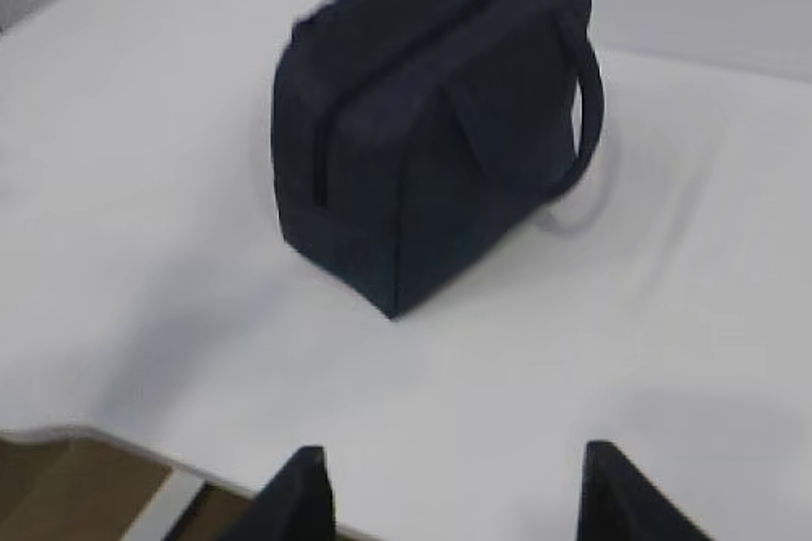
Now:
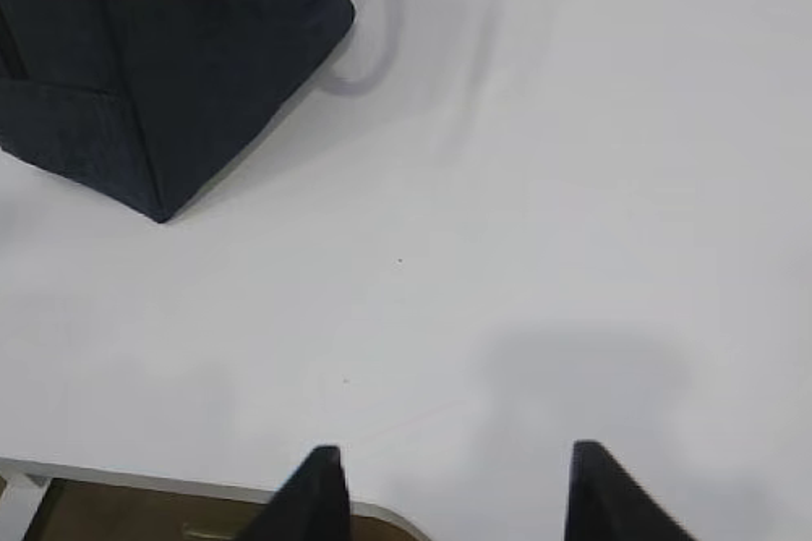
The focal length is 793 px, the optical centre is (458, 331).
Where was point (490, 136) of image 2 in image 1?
[675, 297]
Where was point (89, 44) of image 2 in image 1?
[382, 196]
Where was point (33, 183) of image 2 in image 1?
[300, 266]
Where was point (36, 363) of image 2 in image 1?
[284, 419]
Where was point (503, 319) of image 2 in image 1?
[658, 468]
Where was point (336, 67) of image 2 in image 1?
[552, 211]
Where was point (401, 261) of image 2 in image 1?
[579, 395]
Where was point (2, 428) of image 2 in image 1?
[253, 467]
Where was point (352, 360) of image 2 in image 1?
[525, 474]
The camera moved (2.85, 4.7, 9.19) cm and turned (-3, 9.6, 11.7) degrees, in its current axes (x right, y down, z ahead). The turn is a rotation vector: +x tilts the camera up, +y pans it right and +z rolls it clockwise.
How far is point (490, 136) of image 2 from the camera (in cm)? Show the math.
Same point in image 1: (675, 297)
Lens distortion: small
Without the rotation = (675, 297) rotated by (3, -9.6, -11.7) degrees = (524, 228)
Parallax in y = 228 - 136 = 92 px
Pixels from centre = 228 - 331 = -103 px
Depth = (focal length · move down - pixels from centre · move ahead) / parallax = (793 · 4.7 - (-103) · 9.19) / 92 = (3727.1 - (-946.57)) / 92 = 4673.67 / 92 = 50.8 cm
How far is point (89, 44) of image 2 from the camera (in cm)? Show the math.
Same point in image 1: (382, 196)
Lens distortion: small
Without the rotation = (382, 196) rotated by (3, -9.6, -11.7) degrees = (212, 181)
Parallax in y = 181 - 44 = 137 px
Pixels from centre = 181 - 331 = -150 px
Depth = (focal length · move down - pixels from centre · move ahead) / parallax = (793 · 4.7 - (-150) · 9.19) / 137 = (3727.1 - (-1378.5)) / 137 = 5105.6 / 137 = 37.3 cm
